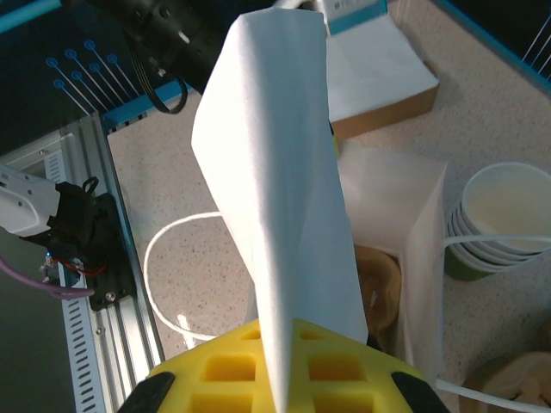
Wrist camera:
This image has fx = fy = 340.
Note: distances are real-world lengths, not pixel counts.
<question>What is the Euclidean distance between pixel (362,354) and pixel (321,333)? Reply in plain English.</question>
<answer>Around 1.2 centimeters.</answer>
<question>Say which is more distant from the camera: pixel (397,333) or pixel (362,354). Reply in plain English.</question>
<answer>Probably pixel (397,333).</answer>
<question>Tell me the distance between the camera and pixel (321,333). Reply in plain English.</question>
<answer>Maybe 7.9 centimeters.</answer>
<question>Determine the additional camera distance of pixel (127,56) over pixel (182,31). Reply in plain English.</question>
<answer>About 44.8 centimeters further away.</answer>
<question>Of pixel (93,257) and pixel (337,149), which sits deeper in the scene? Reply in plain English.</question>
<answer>Pixel (93,257) lies farther out.</answer>
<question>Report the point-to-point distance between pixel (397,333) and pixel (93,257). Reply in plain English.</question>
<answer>Just about 43.5 centimeters.</answer>
